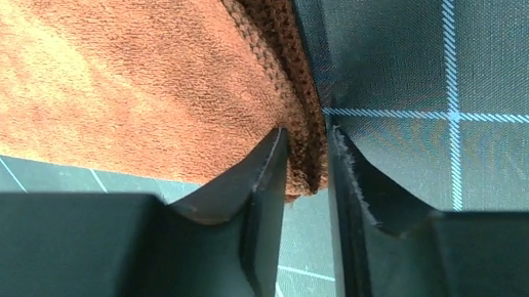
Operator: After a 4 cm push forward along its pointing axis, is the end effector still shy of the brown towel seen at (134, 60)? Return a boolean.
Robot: false
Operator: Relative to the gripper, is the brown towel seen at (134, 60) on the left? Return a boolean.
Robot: true
